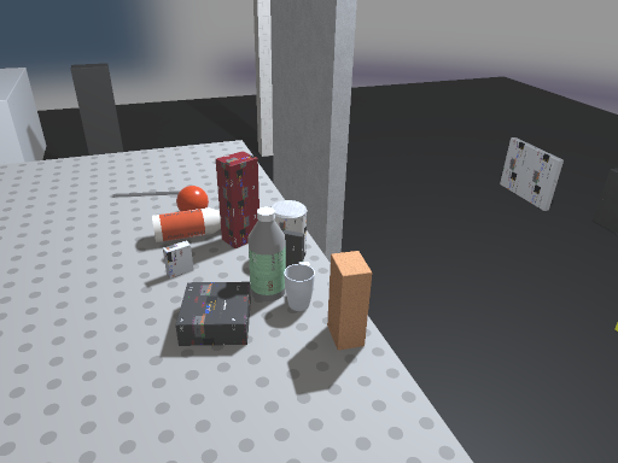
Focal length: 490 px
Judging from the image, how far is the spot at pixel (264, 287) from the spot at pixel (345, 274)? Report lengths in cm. 20.8
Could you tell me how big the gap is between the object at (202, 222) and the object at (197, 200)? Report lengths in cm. 2.7
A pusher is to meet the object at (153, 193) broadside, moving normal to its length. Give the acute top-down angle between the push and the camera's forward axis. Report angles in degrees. 9
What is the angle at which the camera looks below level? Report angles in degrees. 30
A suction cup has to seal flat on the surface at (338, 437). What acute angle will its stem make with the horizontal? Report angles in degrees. 90
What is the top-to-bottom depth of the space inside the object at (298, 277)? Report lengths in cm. 6.3
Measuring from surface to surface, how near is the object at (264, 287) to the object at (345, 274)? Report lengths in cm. 11.1
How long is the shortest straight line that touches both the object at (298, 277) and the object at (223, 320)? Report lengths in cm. 6.1
